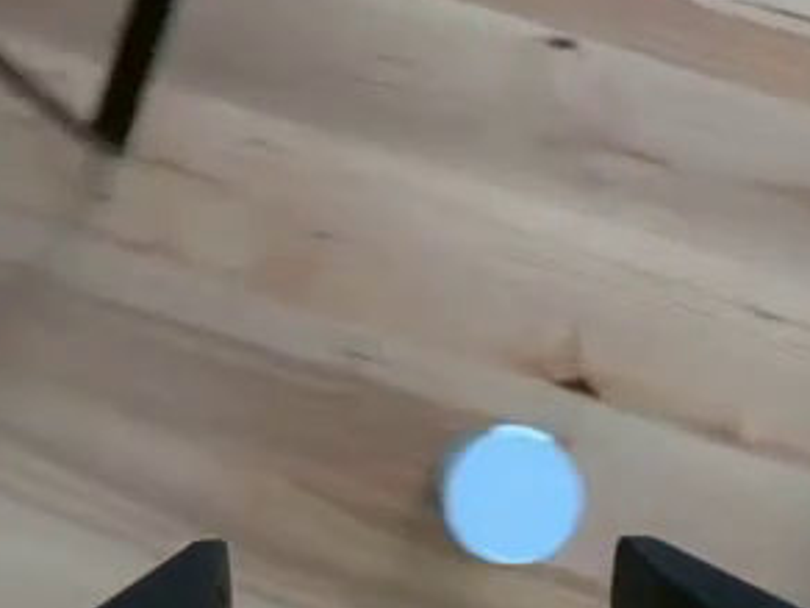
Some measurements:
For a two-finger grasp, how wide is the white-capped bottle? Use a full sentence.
The estimated width of the white-capped bottle is 30 mm.
